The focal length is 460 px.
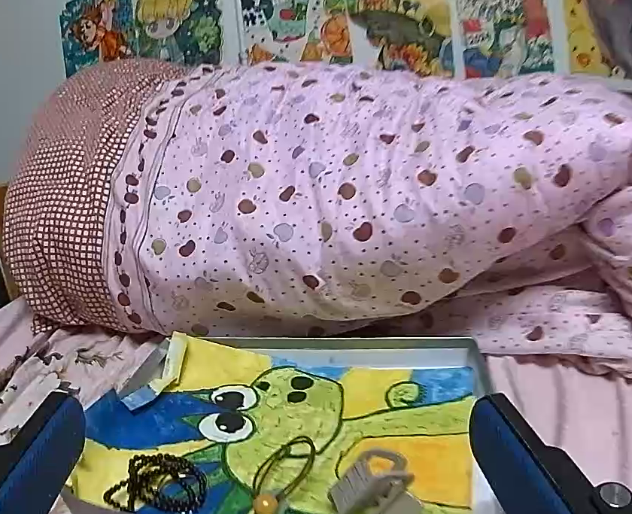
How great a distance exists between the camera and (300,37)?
42.13 inches

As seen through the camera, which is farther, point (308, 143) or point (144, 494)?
point (308, 143)

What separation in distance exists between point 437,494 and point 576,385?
0.617ft

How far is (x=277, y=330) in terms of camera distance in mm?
512

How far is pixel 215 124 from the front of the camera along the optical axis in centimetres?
55.6

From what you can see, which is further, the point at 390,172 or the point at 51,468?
the point at 390,172

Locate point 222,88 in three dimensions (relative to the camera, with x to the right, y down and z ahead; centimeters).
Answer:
(-12.7, -23.5, 60.5)

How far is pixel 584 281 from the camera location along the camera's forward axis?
0.453m

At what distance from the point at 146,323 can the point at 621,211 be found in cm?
53.6

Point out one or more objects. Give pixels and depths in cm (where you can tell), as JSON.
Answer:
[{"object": "black bead necklace", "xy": [157, 482]}, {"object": "grey metal tray", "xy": [386, 443]}, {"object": "beige hair clip", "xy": [372, 489], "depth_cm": 28.2}, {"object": "amber bead", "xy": [265, 505], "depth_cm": 30.3}]

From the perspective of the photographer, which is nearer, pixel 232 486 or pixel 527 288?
pixel 232 486

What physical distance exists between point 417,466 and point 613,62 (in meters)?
0.763

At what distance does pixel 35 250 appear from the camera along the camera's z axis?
536 millimetres

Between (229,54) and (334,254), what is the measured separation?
867 millimetres

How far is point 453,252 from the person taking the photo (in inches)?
16.31

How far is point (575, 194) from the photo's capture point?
1.227 feet

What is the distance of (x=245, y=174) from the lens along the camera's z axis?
49.6 cm

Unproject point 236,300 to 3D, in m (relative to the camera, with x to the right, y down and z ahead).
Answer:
(-0.084, 0.046, 0.486)
